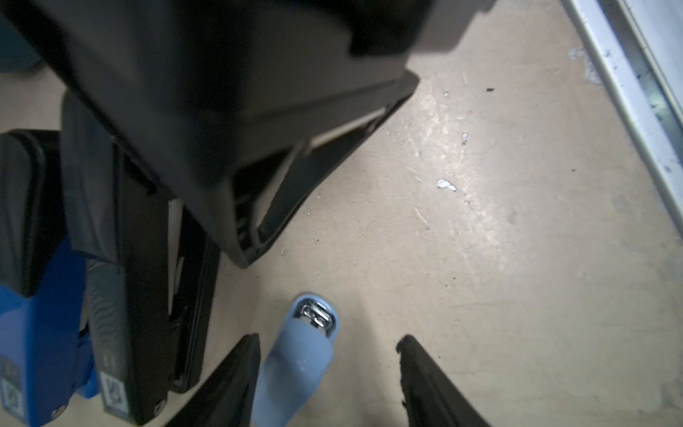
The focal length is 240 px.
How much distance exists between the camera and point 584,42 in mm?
114

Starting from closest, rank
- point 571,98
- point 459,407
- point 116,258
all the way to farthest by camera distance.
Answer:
point 459,407, point 116,258, point 571,98

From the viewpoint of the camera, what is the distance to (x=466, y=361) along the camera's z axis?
123 millimetres

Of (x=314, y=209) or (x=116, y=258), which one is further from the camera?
(x=314, y=209)

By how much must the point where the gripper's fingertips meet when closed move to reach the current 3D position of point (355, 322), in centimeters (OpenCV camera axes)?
(1.6, 0.9, 3.7)

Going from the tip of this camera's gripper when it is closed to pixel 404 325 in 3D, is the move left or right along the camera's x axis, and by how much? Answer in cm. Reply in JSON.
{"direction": "right", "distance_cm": 4.2}

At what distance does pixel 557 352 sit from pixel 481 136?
0.106m

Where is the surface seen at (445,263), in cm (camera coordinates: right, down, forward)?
(6.1, 2.8, 12.4)

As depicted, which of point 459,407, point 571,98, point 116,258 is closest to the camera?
point 459,407

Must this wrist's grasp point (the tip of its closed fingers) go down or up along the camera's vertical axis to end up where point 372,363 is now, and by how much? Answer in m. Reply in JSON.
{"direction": "down", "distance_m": 0.030}

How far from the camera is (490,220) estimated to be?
12.0 centimetres

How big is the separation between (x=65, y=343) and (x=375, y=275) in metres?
0.167

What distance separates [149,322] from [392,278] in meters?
0.118

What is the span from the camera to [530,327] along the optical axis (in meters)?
0.119

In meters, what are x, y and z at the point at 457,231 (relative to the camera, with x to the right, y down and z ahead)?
(0.066, 0.012, 0.123)

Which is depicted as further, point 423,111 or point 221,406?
point 423,111

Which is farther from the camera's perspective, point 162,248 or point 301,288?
point 301,288

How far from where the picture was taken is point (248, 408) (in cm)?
8.1

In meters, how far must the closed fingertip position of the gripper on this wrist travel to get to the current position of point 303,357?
0.011

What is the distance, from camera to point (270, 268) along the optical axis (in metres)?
0.137

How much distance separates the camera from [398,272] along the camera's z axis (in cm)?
12.7

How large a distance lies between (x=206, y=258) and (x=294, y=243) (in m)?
0.049

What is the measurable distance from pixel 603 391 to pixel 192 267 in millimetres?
214

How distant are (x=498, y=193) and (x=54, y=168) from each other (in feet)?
0.642

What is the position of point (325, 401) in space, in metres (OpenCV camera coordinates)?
(-0.001, 0.103, 0.135)

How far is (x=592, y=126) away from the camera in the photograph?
0.372 ft

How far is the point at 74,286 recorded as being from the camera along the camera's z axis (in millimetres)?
121
